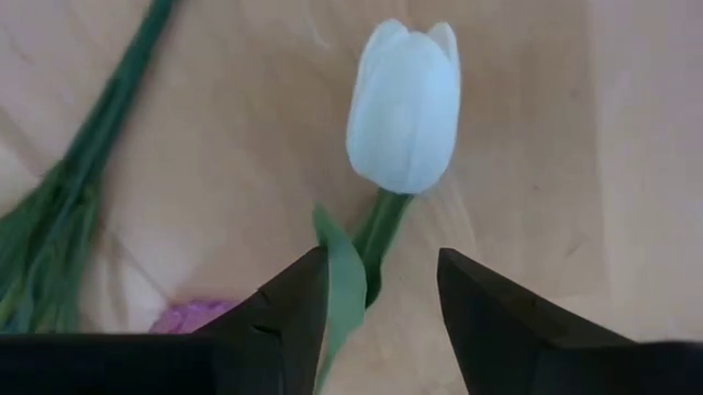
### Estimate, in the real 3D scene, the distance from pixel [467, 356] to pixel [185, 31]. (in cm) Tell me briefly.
~11.8 centimetres

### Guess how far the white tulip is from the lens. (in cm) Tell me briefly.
Roughly 8.0 centimetres from the viewpoint.

